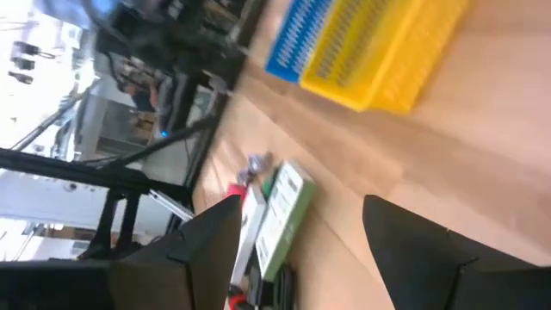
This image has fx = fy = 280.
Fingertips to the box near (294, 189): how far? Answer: 7.3 inches.
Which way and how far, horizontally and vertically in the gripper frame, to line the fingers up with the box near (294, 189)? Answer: Right 0.3 inches, down 3.1 inches.
